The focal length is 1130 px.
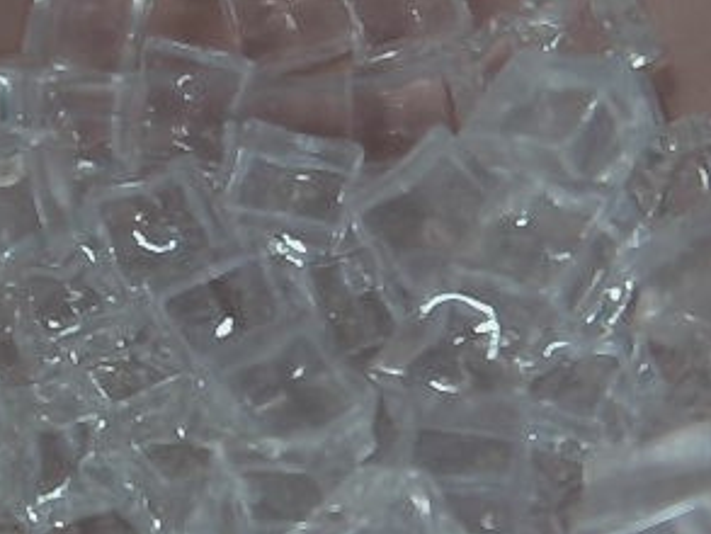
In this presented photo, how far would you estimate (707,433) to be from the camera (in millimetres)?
154

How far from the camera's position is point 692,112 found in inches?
8.67

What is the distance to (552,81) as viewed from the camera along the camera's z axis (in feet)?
0.69

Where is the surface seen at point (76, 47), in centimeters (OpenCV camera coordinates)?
(-5.8, -4.6, 22.9)

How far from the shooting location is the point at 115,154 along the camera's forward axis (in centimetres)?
21.2

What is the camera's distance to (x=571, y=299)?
0.652 feet

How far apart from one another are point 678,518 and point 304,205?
0.10 m

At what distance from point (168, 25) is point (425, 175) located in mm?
70

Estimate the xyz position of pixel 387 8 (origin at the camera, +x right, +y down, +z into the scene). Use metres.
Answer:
(0.006, -0.053, 0.235)

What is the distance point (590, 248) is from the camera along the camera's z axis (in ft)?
0.66

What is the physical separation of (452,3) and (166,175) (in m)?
0.07

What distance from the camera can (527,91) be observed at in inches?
8.34

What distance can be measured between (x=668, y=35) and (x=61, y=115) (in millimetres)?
115

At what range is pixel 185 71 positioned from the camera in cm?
22.8

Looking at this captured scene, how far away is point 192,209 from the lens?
0.683ft

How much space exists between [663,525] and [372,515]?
0.04 meters

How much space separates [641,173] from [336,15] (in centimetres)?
7.1

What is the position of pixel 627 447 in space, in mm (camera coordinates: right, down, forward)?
(42, 28, 182)
